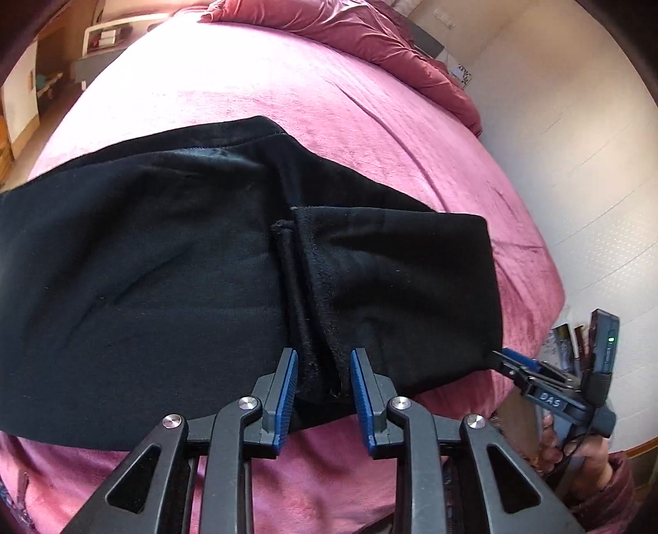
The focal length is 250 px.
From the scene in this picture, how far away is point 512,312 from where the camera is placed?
1.170 feet

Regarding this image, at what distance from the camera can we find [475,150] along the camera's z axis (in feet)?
2.72

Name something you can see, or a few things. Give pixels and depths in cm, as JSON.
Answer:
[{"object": "pants", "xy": [165, 267], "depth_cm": 14.4}]

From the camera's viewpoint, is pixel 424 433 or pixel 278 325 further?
pixel 278 325

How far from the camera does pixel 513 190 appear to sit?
0.93 m

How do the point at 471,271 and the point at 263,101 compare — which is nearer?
the point at 471,271

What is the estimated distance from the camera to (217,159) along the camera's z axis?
0.18 meters

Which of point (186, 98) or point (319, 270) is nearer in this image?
point (319, 270)

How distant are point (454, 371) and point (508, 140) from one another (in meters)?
2.23

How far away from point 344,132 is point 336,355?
31.4 centimetres

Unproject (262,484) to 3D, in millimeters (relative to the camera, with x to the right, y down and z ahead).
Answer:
(-39, 123, 119)

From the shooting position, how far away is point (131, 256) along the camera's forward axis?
132 mm

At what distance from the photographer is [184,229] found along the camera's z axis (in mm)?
158

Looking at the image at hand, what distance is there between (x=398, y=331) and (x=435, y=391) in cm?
9.2

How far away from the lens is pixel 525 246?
60.4 centimetres

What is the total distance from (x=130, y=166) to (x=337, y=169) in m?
0.18

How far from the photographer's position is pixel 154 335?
4.94 inches

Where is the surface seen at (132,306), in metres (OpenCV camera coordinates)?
(-0.120, 0.012, 0.126)
